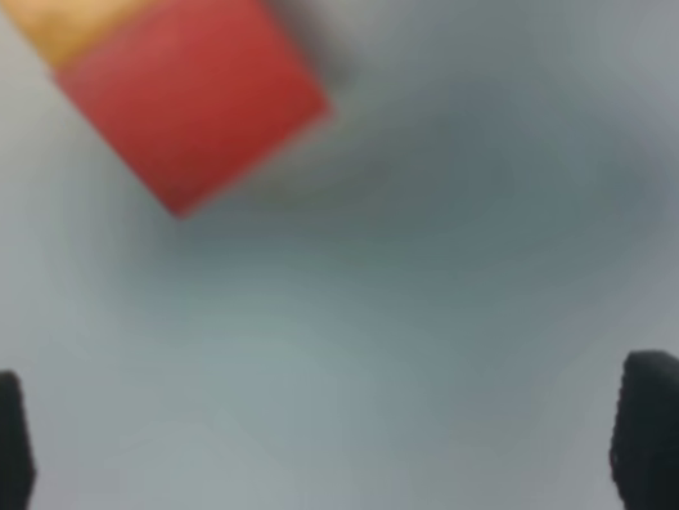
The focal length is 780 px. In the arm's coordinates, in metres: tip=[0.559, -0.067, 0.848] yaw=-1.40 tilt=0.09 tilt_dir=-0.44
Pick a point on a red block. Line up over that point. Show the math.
Red block: at (199, 85)
Where the gripper would land: (267, 204)
Offset right in the image ~ -0.016 m
Offset up in the image ~ 0.038 m
Image right, in the arm's axes = (cos(yaw), sin(yaw)) = (cos(-1.40), sin(-1.40)) = (0.170, -0.985)
Image up, in the arm's axes = (-sin(yaw), cos(yaw)) = (0.985, 0.170)
Move = offset right * image right + offset up * image up = -0.016 * (0.170, -0.985) + 0.038 * (0.985, 0.170) = (0.035, 0.022) m
New position = tip + move = (0.559, -0.067) + (0.035, 0.022) = (0.594, -0.045) m
Length of the move = sqrt(0.035**2 + 0.022**2) = 0.041 m
Lined up already (within 0.02 m)? 0.041 >= 0.02, so no
